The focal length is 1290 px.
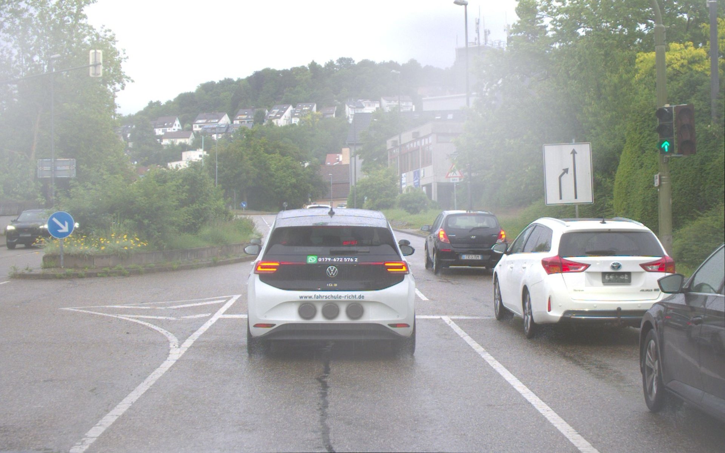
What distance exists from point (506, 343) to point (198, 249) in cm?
1764

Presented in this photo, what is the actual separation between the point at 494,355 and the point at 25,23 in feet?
222

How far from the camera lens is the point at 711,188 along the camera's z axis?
24579 millimetres

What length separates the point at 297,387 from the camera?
502 inches

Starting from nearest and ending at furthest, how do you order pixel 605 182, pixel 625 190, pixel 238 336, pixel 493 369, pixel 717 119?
1. pixel 493 369
2. pixel 238 336
3. pixel 717 119
4. pixel 625 190
5. pixel 605 182

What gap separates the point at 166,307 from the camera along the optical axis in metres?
20.0

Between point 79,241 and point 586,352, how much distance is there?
16762mm

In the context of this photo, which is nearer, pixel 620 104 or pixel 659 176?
pixel 659 176

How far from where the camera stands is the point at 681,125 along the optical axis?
26.7 m

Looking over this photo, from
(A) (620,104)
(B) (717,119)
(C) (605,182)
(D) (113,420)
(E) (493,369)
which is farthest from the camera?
(A) (620,104)

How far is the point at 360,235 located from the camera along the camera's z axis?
42.3 feet

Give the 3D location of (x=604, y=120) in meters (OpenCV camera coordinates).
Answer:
(7.08, -2.91, 37.50)

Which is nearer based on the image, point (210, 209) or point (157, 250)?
point (157, 250)

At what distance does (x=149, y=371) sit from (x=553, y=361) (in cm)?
419

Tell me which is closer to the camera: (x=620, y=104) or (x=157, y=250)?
(x=157, y=250)

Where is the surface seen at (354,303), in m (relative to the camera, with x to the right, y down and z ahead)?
(-0.06, 0.79, 12.62)

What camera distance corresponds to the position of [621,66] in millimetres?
40584

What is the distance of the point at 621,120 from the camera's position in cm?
3759

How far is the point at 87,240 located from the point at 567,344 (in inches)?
667

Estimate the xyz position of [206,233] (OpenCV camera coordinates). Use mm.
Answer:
(-4130, 303, 34759)

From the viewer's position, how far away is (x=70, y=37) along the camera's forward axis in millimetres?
77737

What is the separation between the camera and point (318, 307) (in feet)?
41.4

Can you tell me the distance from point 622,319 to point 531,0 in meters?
39.5
